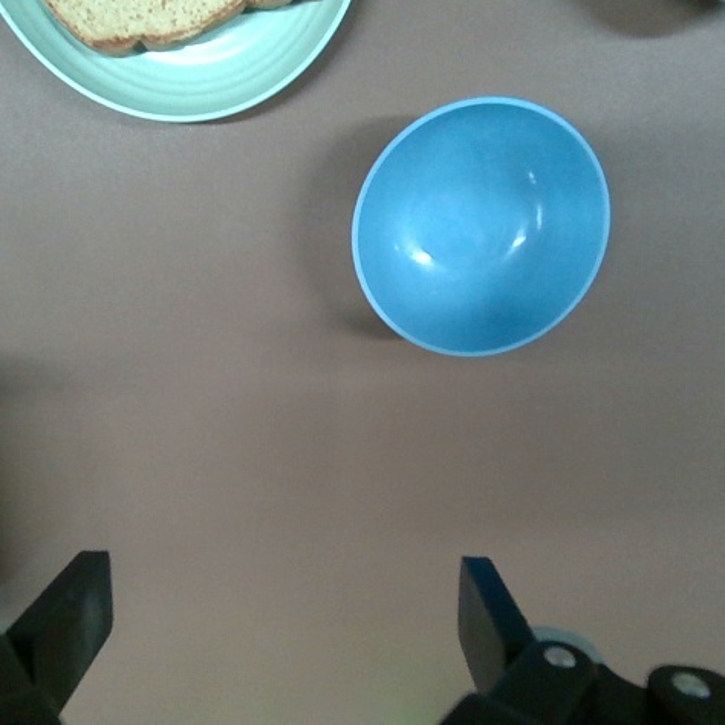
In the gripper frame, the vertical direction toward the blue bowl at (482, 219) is up.
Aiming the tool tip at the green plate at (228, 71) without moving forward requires 1.7 in left and 8.2 in up.
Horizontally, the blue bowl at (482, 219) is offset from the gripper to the right.
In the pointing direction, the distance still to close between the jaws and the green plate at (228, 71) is 7.1 in.
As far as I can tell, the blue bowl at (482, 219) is 14.0 in from the camera.
